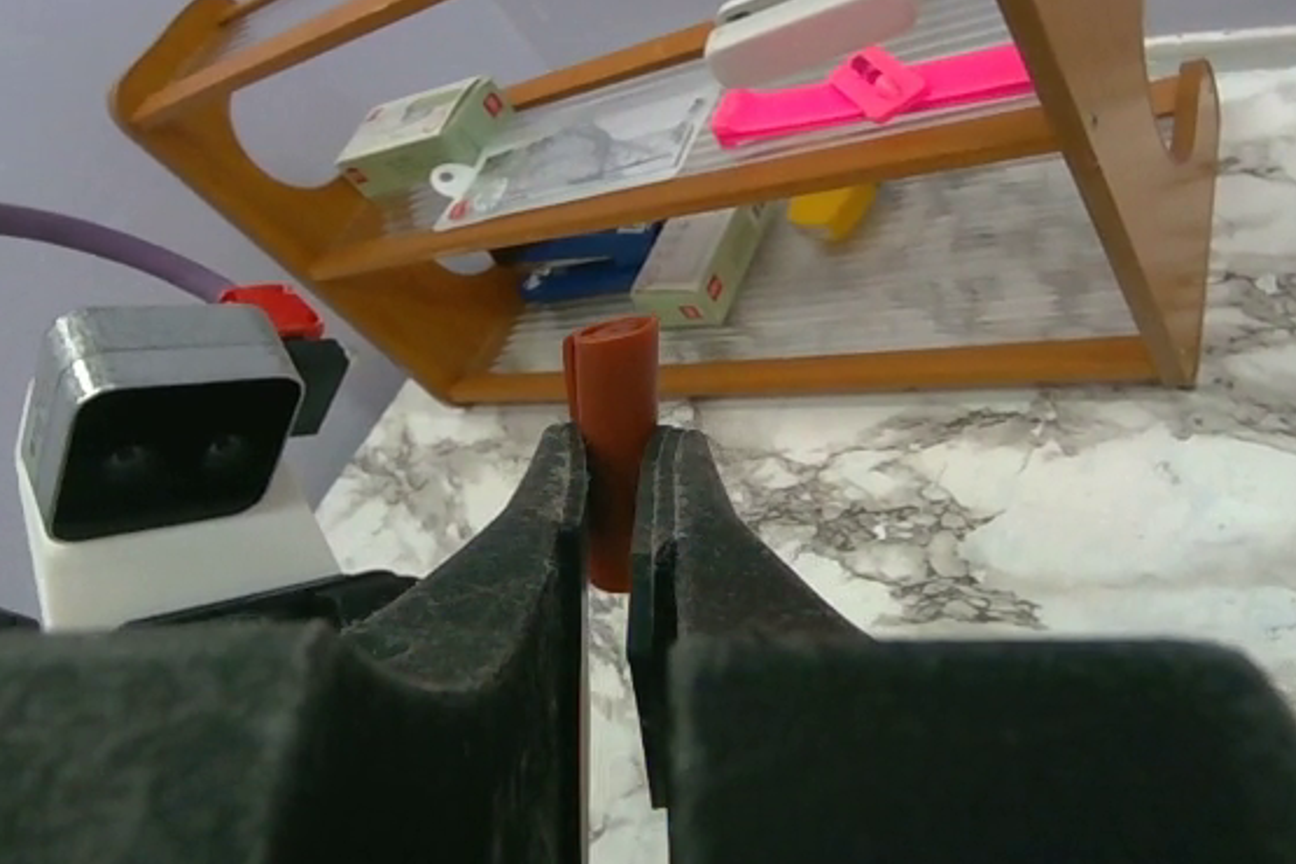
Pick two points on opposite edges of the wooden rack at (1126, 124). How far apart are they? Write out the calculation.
True span ≈ 57.8 cm
Edges: (112, 92), (1205, 64)
Apparent span = √((1205 − 112)² + (92 − 64)²) = 1093 px
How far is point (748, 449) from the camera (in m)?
0.558
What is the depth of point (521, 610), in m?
0.081
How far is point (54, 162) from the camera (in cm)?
66.2
